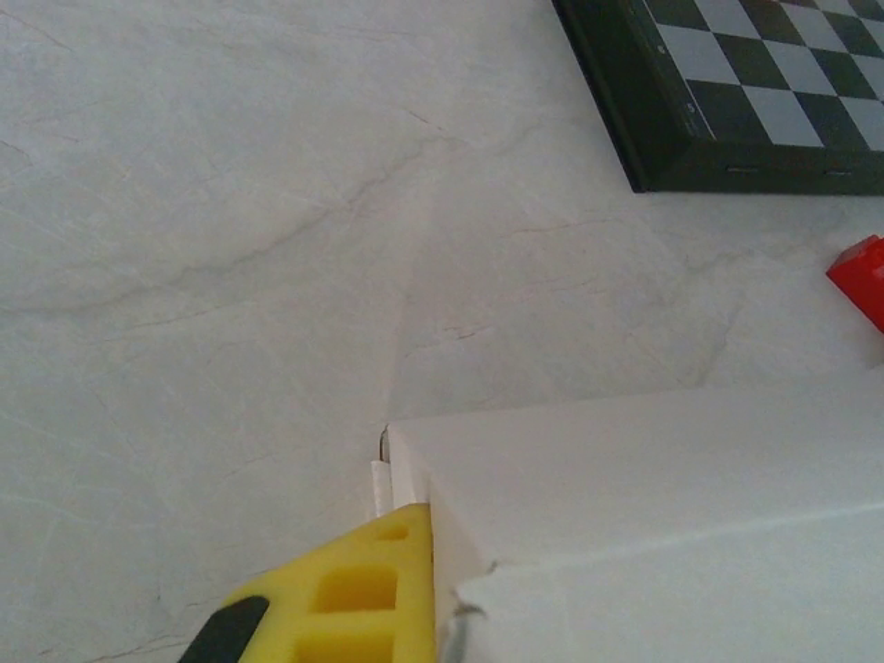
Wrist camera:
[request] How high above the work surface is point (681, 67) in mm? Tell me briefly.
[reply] It's 40 mm up.
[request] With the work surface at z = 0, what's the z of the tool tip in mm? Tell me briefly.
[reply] The tips are 92 mm up.
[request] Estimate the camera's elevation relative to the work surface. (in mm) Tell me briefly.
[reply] It's 186 mm up.
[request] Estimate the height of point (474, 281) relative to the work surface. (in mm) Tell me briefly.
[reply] It's 0 mm up.
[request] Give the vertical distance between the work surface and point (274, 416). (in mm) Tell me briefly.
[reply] Its height is 0 mm.
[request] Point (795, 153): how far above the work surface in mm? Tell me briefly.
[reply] Its height is 35 mm.
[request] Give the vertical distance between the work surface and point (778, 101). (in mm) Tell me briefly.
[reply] It's 41 mm up.
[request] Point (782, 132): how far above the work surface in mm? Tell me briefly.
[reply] Its height is 41 mm.
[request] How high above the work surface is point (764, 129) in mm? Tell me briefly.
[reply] It's 41 mm up.
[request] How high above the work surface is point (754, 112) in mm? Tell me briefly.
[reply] Its height is 41 mm.
